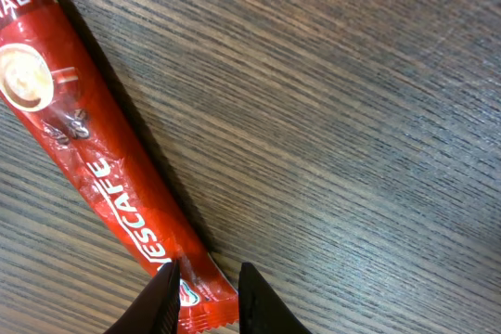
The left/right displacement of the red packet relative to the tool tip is 4.5 cm to the left.
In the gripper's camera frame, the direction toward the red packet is up.
